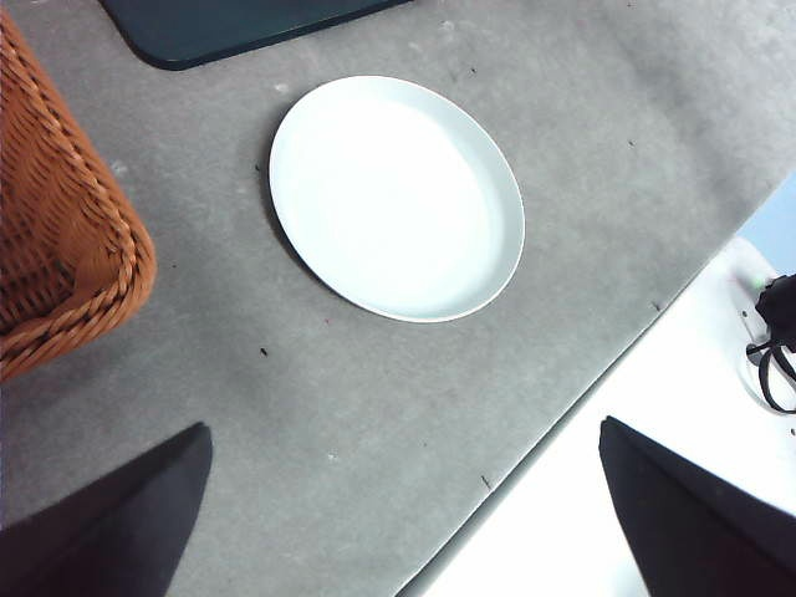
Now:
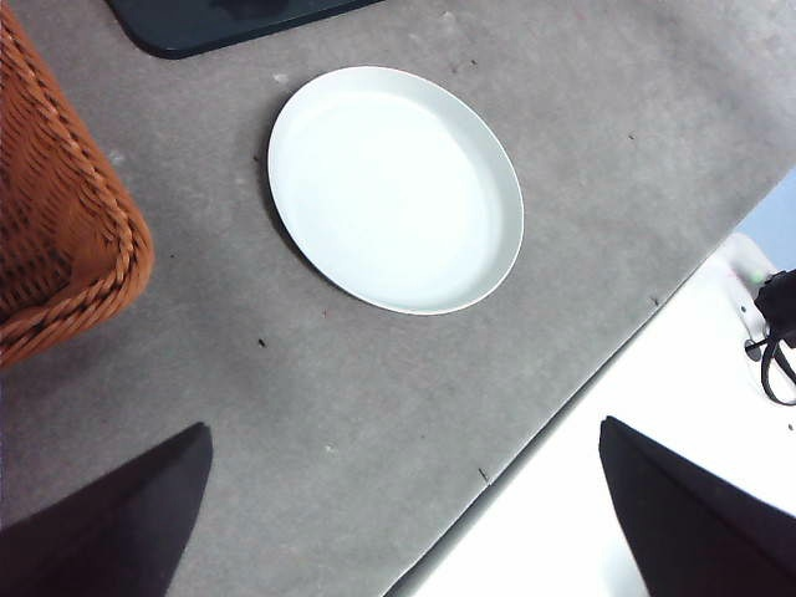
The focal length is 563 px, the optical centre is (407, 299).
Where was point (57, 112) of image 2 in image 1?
[60, 124]
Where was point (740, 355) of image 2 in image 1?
[741, 358]
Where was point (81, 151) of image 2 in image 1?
[84, 163]
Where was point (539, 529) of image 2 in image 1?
[542, 536]
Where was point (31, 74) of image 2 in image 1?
[34, 87]
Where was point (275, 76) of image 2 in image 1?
[276, 86]
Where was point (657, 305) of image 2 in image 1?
[658, 310]
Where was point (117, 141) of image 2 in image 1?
[119, 152]
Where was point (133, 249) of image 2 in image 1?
[136, 260]
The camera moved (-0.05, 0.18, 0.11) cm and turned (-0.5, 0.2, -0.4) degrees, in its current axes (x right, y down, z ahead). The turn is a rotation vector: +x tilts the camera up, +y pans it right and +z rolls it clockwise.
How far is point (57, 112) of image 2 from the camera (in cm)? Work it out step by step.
In image 1: (60, 124)
Lens distortion: small
Corrected for the turn = (60, 124) rotated by (0.5, -0.2, 0.4) degrees = (58, 116)
Disparity in y = 116 - 112 = 4 px, too small to triangulate
Estimated depth ≈ 26.2 cm
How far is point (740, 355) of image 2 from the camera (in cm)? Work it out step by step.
In image 1: (741, 358)
Lens distortion: small
Corrected for the turn = (741, 358) rotated by (0.5, -0.2, 0.4) degrees = (738, 355)
Disparity in x = 738 - 740 = -2 px, too small to triangulate
Estimated depth ≈ 48.8 cm
